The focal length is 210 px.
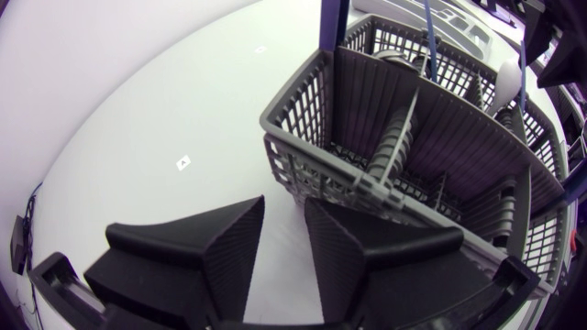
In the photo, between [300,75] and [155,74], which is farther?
[155,74]

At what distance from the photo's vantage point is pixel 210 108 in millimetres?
273

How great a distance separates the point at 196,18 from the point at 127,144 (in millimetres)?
389

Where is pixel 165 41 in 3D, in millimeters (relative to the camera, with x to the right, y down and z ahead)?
(-313, -283, 426)

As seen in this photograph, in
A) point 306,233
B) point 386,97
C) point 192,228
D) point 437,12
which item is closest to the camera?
point 192,228

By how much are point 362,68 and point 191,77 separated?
1.002 ft

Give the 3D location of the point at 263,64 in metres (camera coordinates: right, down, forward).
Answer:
(-0.034, -0.135, 0.310)

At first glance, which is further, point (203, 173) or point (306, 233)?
point (203, 173)

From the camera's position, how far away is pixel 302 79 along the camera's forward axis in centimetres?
11.1

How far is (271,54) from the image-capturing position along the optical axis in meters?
0.324

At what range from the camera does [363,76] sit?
0.418 feet

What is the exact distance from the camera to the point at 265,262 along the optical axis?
0.162m

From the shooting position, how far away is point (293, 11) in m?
0.424

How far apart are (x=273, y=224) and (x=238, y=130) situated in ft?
0.390

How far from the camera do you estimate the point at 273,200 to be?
193 millimetres

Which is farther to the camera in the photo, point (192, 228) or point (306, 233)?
point (306, 233)

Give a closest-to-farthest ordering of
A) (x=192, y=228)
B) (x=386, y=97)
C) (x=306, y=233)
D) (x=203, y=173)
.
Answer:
(x=192, y=228) → (x=386, y=97) → (x=306, y=233) → (x=203, y=173)

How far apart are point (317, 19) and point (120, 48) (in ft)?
1.556

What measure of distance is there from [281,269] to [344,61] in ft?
0.559

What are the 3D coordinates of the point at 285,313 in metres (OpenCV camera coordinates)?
(0.001, 0.139, 0.135)

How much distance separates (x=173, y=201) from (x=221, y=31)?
0.396 meters

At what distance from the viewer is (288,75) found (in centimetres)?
28.6

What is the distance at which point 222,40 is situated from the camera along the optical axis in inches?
15.17
